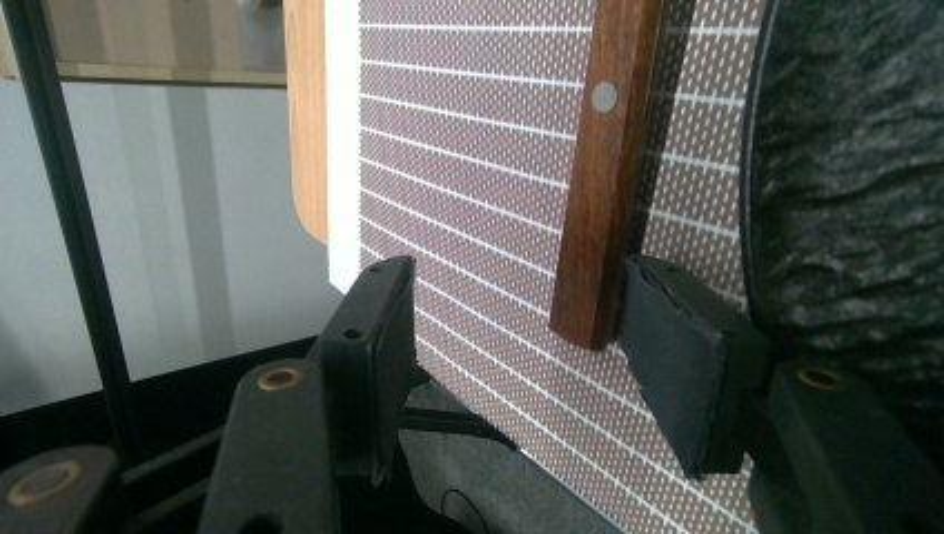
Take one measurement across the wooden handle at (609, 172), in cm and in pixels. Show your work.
True span ≈ 1.5 cm
Endpoints: (573, 167), (639, 177)
Apparent span = √((639 - 573)² + (177 - 167)²) = 67 px
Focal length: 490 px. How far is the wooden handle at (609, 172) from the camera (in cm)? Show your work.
Distance = focal length · true span / apparent span = 490 · 1.5 / 67 = 11.0 cm
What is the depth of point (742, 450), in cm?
7.1
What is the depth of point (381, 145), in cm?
19.0
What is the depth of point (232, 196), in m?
1.122
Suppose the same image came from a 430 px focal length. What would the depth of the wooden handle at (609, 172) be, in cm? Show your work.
Distance = focal length · true span / apparent span = 430 · 1.5 / 67 = 9.6 cm
